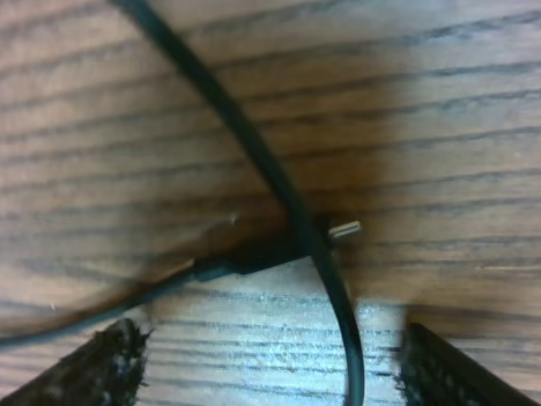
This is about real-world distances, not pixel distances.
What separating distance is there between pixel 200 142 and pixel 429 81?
5.3 centimetres

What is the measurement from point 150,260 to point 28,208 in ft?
0.118

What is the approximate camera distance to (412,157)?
0.275 feet

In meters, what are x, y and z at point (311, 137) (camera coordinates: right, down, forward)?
(0.009, -0.015, 0.085)

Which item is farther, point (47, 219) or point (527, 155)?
point (47, 219)

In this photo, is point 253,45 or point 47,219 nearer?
point 253,45

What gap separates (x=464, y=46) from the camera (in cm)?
7.6

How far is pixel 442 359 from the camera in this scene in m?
0.073

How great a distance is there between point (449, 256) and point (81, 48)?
0.099 m

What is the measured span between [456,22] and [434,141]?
0.024 meters

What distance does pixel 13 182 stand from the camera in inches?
3.92

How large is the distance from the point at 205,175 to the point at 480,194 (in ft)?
0.211

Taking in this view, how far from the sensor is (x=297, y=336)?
10.2 cm

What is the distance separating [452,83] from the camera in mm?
78

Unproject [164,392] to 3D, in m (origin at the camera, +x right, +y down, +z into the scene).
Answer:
(-0.032, 0.058, 0.114)

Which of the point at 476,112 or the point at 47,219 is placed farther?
the point at 47,219

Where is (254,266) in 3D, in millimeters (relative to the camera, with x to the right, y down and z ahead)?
(-4, 16, 97)

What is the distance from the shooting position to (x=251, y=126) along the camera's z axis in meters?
0.087

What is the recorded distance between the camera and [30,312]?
0.112 meters

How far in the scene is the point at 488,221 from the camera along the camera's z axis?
0.086 meters
